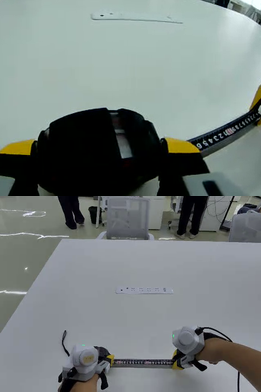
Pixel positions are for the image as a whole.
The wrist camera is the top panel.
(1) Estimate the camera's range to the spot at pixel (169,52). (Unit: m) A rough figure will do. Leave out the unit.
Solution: 0.31
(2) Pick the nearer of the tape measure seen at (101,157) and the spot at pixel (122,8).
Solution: tape measure seen at (101,157)
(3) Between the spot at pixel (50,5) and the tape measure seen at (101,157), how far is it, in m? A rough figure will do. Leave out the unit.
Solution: 0.54
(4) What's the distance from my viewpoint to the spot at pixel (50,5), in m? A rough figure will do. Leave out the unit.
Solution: 0.42
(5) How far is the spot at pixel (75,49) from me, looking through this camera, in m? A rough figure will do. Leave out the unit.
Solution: 0.26
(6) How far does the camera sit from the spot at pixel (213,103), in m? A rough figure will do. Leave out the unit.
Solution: 0.23
